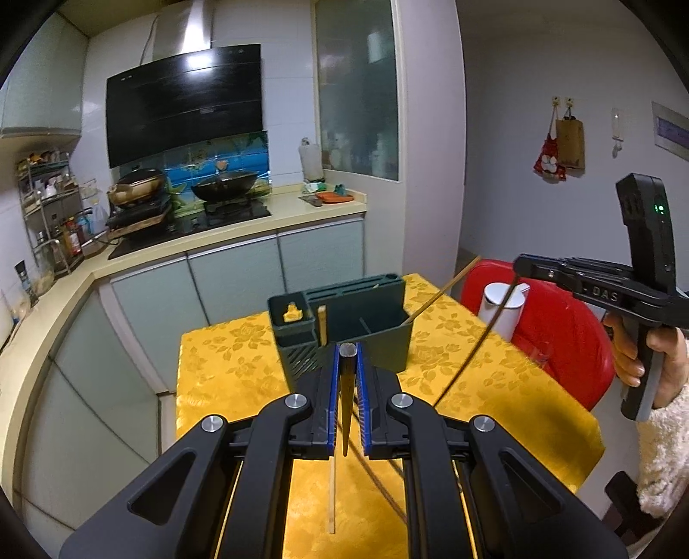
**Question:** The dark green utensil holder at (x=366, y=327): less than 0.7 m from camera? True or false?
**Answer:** True

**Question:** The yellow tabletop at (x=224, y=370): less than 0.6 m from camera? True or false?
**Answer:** True

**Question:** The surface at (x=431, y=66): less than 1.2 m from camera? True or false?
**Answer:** True

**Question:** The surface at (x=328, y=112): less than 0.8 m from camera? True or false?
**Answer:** False

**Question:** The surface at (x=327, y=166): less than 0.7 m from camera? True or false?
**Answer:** False

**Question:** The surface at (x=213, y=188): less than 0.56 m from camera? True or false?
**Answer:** False

